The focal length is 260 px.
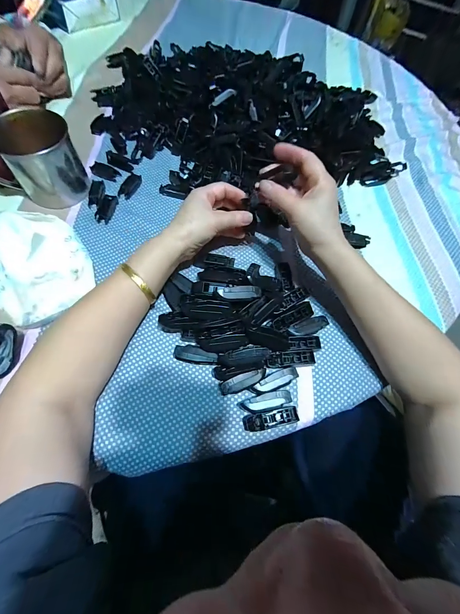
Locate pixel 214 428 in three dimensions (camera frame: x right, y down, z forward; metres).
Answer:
(-0.016, 0.130, 0.279)

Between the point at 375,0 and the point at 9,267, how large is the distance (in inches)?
104.66

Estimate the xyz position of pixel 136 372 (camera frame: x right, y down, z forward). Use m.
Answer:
(-0.107, 0.074, 0.299)

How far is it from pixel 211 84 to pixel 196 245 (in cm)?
37.0

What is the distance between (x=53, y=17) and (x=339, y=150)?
758mm

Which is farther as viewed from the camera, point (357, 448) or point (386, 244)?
point (386, 244)

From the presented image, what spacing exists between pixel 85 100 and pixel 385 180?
1.935 feet

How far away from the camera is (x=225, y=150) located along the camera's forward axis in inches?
16.16

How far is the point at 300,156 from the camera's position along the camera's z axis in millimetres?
284

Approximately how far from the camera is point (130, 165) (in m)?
0.440

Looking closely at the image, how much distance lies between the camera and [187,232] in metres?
0.300

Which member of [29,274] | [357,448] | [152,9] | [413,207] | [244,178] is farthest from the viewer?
[152,9]

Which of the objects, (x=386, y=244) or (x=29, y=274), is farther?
(x=386, y=244)

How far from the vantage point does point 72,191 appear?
39.2 centimetres

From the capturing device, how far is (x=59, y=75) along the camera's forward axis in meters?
0.480

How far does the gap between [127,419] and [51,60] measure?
0.615 metres

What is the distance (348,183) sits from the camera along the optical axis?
46.2 cm

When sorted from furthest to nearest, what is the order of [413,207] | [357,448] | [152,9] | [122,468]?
[152,9] → [413,207] → [357,448] → [122,468]

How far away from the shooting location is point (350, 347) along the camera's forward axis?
330 mm

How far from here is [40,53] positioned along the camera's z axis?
0.447 metres

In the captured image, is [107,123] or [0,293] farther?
[107,123]

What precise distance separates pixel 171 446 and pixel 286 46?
94.0 cm

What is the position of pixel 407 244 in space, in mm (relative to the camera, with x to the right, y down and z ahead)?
(278, -98, 410)
